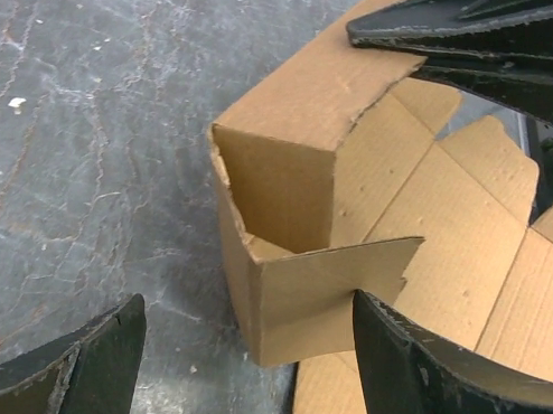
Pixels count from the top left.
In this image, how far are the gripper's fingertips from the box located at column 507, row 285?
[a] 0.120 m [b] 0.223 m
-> b
